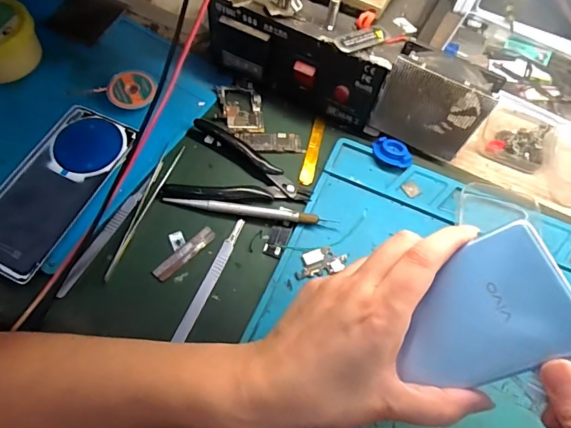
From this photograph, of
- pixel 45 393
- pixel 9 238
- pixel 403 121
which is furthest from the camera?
pixel 403 121

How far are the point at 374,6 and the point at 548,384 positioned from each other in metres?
0.282

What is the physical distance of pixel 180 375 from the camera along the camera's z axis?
0.827 feet

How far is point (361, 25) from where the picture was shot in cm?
35.9

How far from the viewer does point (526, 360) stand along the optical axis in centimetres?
25.1

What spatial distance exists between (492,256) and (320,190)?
0.521 feet

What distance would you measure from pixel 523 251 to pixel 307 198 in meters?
0.173

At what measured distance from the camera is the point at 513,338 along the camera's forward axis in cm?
25.6

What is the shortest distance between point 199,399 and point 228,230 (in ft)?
0.490

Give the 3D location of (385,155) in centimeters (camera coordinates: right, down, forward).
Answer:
(8.8, -5.2, 40.3)

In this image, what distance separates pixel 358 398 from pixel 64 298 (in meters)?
0.226

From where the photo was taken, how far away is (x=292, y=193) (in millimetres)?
383

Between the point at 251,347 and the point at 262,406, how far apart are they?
0.125ft

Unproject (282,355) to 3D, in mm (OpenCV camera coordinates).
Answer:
(-2, 83, 261)

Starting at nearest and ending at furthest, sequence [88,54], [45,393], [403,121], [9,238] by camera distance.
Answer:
[45,393] < [9,238] < [403,121] < [88,54]

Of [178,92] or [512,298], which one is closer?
[512,298]

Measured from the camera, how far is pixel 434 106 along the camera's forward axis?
1.209 feet

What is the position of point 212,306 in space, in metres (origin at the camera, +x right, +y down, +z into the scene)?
(-0.057, 0.071, 0.338)

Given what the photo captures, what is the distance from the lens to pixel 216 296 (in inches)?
13.49

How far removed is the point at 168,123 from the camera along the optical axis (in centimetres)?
40.3

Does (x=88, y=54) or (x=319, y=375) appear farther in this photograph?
(x=88, y=54)

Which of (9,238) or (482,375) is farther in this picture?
(9,238)

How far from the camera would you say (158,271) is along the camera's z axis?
0.346 m
